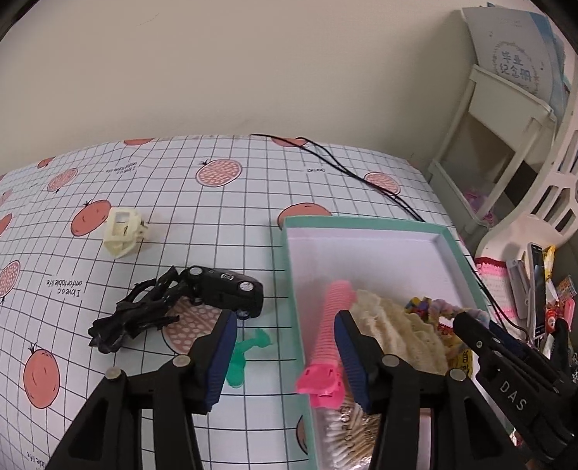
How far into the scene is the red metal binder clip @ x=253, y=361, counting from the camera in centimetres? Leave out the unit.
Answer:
not in view
depth from camera for the surface at x=287, y=168
Report lengths in centimetres. Leave out the unit.
Answer:
34
Where in the image do you see a cream hair clip, and how far from the camera (in centimetres)?
Answer:
x=125, y=230, 20 cm
For this image, determine the depth of the surface at x=96, y=290. Report lengths in centimetres. Leave out the unit.
Answer:
18
Find the tablecloth and give the pixel.
Answer:
x=222, y=205
Can you see the box? (yes/no)
Answer:
yes
